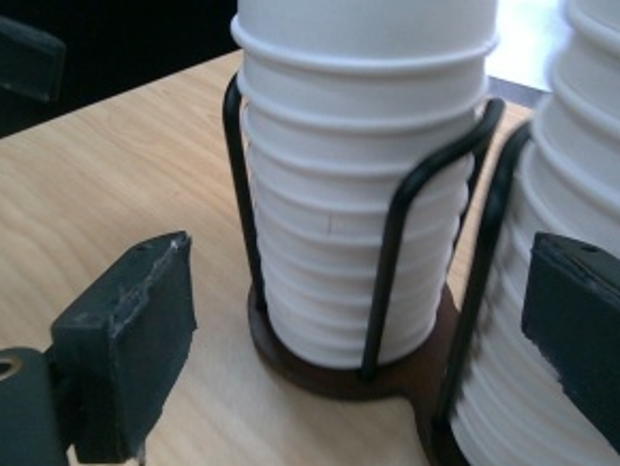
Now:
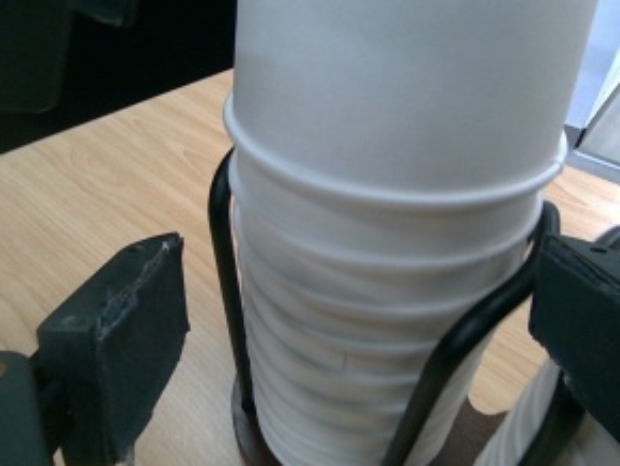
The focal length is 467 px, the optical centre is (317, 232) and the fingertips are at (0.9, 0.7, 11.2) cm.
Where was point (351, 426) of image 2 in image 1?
[339, 294]
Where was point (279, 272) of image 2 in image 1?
[275, 148]
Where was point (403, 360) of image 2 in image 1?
[373, 219]
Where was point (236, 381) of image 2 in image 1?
[251, 288]
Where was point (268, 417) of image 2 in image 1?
[276, 304]
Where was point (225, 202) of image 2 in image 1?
[236, 108]
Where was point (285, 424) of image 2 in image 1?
[289, 302]
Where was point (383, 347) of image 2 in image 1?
[357, 206]
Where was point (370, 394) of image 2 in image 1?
[351, 257]
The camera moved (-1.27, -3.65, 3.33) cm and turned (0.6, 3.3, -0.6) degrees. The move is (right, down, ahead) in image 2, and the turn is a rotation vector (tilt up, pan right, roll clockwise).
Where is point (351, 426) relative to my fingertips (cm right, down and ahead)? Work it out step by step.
Same point in image 1: (339, 294)
Lens distortion: small
With the camera's turn undone = (339, 294) rotated by (-0.6, -3.3, 0.6) degrees = (311, 299)
Shift in y = 299 - 426 = -127 px
Pixels from centre = 299 - 232 = 67 px
Depth = (focal length × move down - pixels from centre × move ahead) / shift = (467 × (-3.65) - 67 × 3.33) / (-127) = (-1704.55 - 223.11) / (-127) = -1927.66 / (-127) = 15.2 cm
Right of the camera = (x - centre x) × depth / focal length = (351 - 317) × 15.2 / 467 = 1.1 cm
Down from the camera = (y - centre y) × depth / focal length = (426 - 232) × 15.2 / 467 = 6.3 cm
Offset = (right, down, depth) - fingertips = (1.1, 6.3, 15.2) - (0.9, 0.7, 11.2) = (0.2, 5.6, 4.0) cm
Is that point where the fingertips would close? no
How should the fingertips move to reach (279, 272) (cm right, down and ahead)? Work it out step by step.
Same point in image 1: (275, 148)
Lens distortion: small
With the camera's turn undone = (275, 148) rotated by (-0.6, -3.3, 0.6) degrees = (249, 152)
Shift in y = 152 - 272 = -120 px
Pixels from centre = 152 - 232 = -80 px
Depth = (focal length × move down - pixels from centre × move ahead) / shift = (467 × (-3.65) - (-80) × 3.33) / (-120) = (-1704.55 - (-266.4)) / (-120) = -1438.15 / (-120) = 12.0 cm
Right of the camera = (x - centre x) × depth / focal length = (279 - 317) × 12.0 / 467 = -1.0 cm
Down from the camera = (y - centre y) × depth / focal length = (272 - 232) × 12.0 / 467 = 1.0 cm
Offset = (right, down, depth) - fingertips = (-1.0, 1.0, 12.0) - (0.9, 0.7, 11.2) = (-1.9, 0.3, 0.8) cm
Is that point where the fingertips would close? maybe
